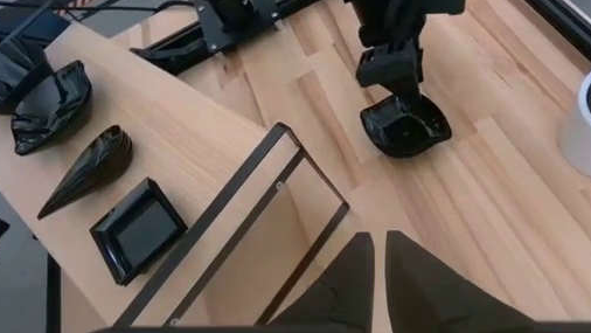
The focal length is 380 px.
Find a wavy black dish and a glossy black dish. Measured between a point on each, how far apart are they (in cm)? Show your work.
Wavy black dish: pixel (104, 160), depth ~ 32.8 cm
Glossy black dish: pixel (140, 227), depth ~ 30.2 cm
Gap across the image ~ 7.2 cm
Depth gap = 32.8 - 30.2 = 2.6 cm
Straight-line distance = sqrt(gap across the image**2 + depth gap**2) = sqrt(7.2**2 + 2.6**2) = 7.7 cm
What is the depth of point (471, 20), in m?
0.512
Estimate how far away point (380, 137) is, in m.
0.434
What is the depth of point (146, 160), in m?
0.346
